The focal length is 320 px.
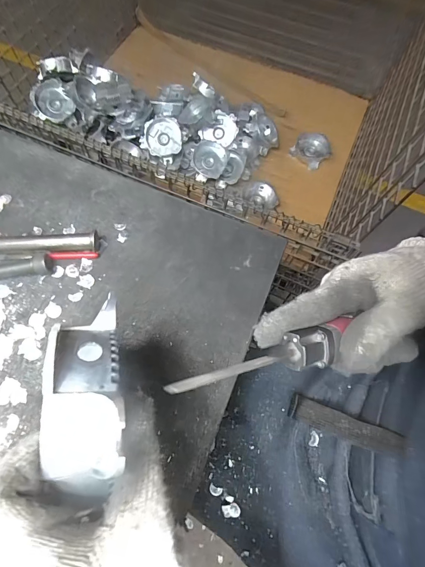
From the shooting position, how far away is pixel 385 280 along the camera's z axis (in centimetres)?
25.3

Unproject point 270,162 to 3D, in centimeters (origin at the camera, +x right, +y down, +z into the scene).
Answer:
(22.3, -47.3, 124.8)

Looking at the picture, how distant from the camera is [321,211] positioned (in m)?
1.24

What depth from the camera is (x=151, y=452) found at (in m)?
0.18

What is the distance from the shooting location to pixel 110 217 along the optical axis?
40.3cm

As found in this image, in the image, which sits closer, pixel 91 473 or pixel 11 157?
pixel 91 473

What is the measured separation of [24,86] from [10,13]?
0.696ft

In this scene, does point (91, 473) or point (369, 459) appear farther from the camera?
point (369, 459)

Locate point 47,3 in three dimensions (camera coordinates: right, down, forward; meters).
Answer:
(-0.608, -1.032, 1.117)

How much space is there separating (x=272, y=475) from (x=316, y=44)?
1.58 metres

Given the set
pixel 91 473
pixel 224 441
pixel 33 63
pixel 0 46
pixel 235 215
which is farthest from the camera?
pixel 33 63

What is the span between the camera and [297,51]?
137.7 centimetres

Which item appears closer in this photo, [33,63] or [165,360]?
[165,360]

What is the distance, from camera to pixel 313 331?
231 mm

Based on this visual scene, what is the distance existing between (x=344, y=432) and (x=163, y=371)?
0.19 meters

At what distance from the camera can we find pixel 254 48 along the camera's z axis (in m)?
1.43

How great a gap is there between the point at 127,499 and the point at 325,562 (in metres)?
0.27

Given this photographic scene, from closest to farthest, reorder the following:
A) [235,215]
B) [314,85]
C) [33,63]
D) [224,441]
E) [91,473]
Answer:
[91,473] → [224,441] → [235,215] → [33,63] → [314,85]

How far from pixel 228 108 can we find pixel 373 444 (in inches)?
46.44

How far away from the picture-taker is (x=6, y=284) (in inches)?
14.22

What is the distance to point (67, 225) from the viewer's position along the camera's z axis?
1.289 ft

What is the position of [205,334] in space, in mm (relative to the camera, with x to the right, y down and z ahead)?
(-8, 56, 356)

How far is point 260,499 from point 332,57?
5.128 feet
